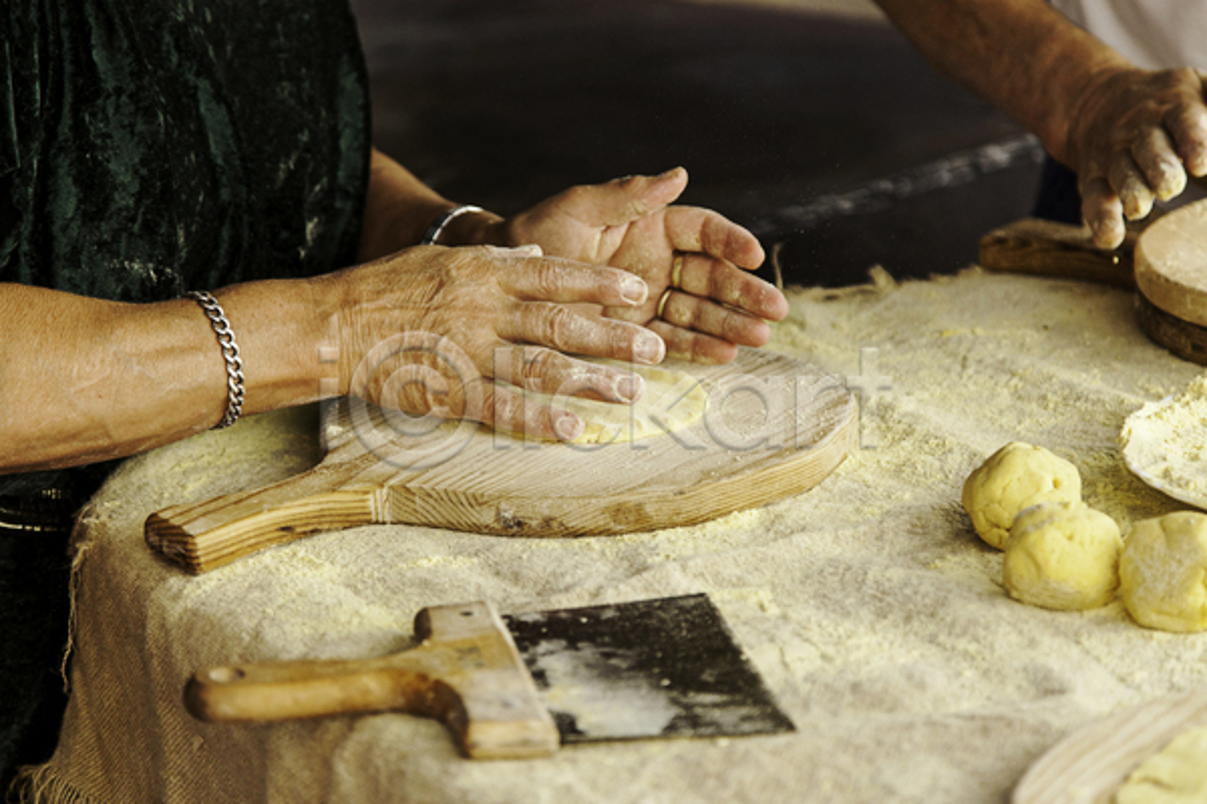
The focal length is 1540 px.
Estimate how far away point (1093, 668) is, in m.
0.673
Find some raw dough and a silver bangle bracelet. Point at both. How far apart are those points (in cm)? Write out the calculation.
Raw dough: pixel (640, 415), depth ~ 87.5 cm
Silver bangle bracelet: pixel (226, 354), depth ~ 81.6 cm
Offset in the image plane ~ 22.4 cm
Depth offset = 87.5 - 81.6 = 5.9 cm
Straight-line distance = sqrt(offset in the image plane**2 + depth offset**2) = sqrt(22.4**2 + 5.9**2) = 23.2 cm
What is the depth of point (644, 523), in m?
0.800
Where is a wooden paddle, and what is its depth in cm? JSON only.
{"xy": [538, 477], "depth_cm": 81.6}
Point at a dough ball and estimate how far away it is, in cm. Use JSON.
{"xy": [1016, 487], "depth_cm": 75.6}
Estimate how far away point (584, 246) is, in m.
0.996
